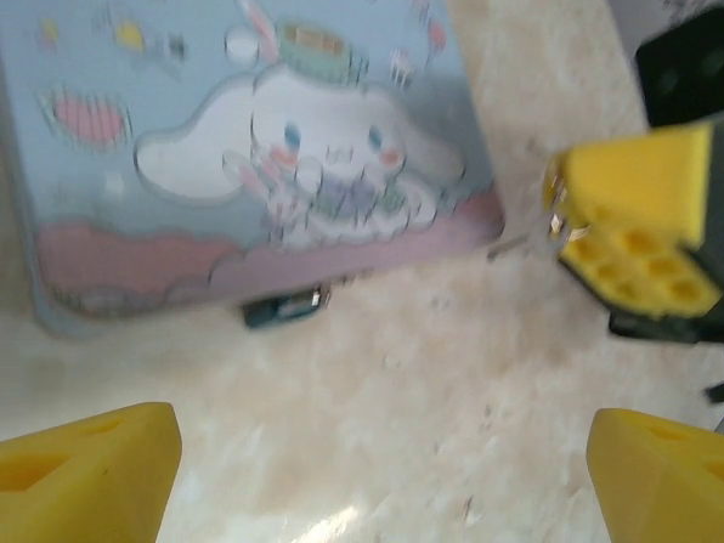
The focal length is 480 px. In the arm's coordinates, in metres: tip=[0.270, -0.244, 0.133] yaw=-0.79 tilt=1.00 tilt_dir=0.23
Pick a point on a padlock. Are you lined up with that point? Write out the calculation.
Padlock: at (282, 309)
Where the gripper would land if lowered straight down: (184, 426)
Gap right in the image ≈ 0.022 m
Gap up in the image ≈ 0.044 m
Image right, in the arm's axes = (cos(yaw), sin(yaw)) = (cos(-0.79), sin(-0.79)) = (0.704, -0.710)
Image up, in the arm's axes = (-sin(yaw), cos(yaw)) = (0.710, 0.704)
Move = gap right × image right + gap up × image up = 0.022 × (0.704, -0.710) + 0.044 × (0.710, 0.704) = (0.047, 0.015) m
Goal = tip + move = (0.270, -0.244) + (0.047, 0.015) = (0.317, -0.229) m
Distance to move = √(0.047² + 0.015²) = 0.049 m
Lined up (within 0.02 m)? 0.049 ≥ 0.02, so no
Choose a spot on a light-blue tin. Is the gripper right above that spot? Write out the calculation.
Light-blue tin: at (243, 141)
Where the gripper would land if lowered straight down: (184, 426)
Gap right in the image ≈ -0.019 m (as if seen from straight overhead; perspective puts the point's pixel right of the landing spot)
Gap up in the image ≈ 0.081 m
Image right, in the arm's axes = (cos(yaw), sin(yaw)) = (cos(-0.79), sin(-0.79)) = (0.704, -0.710)
Image up, in the arm's axes = (-sin(yaw), cos(yaw)) = (0.710, 0.704)
Move = gap right × image right + gap up × image up = -0.019 × (0.704, -0.710) + 0.081 × (0.710, 0.704) = (0.044, 0.071) m
Goal = tip + move = (0.270, -0.244) + (0.044, 0.071) = (0.314, -0.173) m
Distance to move = √(0.044² + 0.071²) = 0.084 m
Lined up (within 0.02 m)? 0.084 ≥ 0.02, so no
